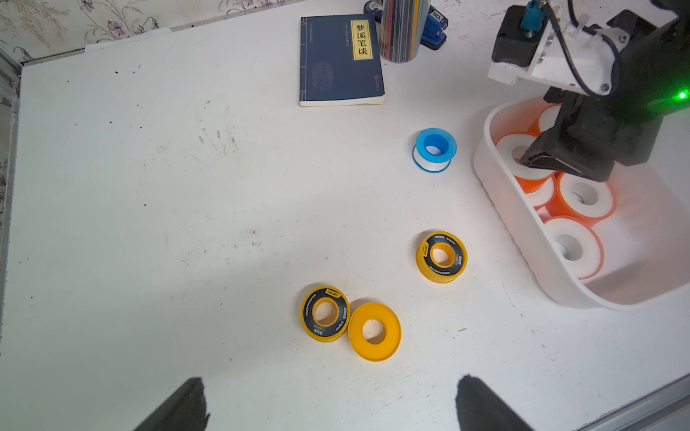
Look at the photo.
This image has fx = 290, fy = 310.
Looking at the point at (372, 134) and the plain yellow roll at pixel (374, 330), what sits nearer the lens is the plain yellow roll at pixel (374, 330).
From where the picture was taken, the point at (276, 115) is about 17 inches away.
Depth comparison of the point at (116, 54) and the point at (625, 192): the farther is the point at (116, 54).
